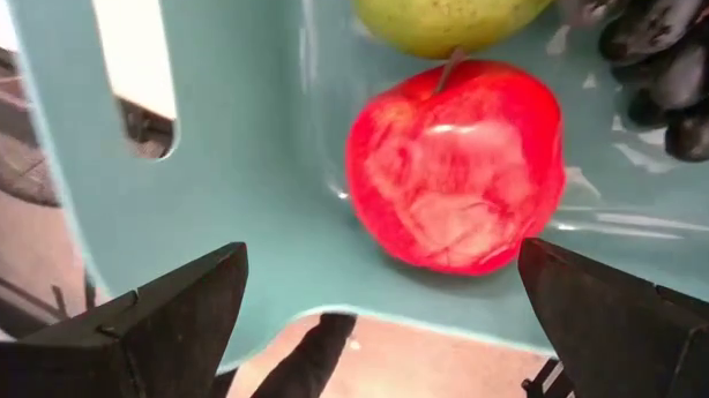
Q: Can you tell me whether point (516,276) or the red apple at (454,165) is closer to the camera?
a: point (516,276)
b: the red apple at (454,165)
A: b: the red apple at (454,165)
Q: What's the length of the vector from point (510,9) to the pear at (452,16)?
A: 1.6 centimeters
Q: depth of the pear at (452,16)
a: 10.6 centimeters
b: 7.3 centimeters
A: a: 10.6 centimeters
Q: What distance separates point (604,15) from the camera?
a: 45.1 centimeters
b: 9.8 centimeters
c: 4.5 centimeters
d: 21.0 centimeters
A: b: 9.8 centimeters
